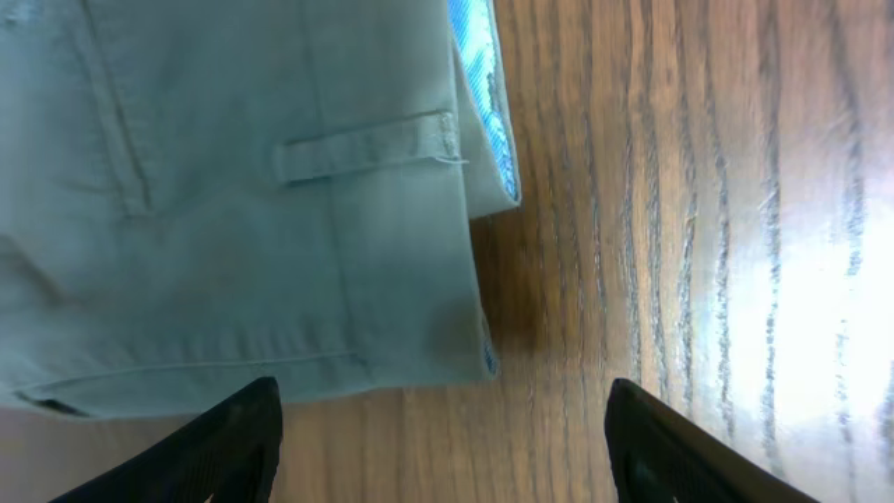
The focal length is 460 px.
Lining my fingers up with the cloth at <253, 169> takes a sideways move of 5.2 cm to the left.
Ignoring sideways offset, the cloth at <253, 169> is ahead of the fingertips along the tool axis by 4.9 cm.
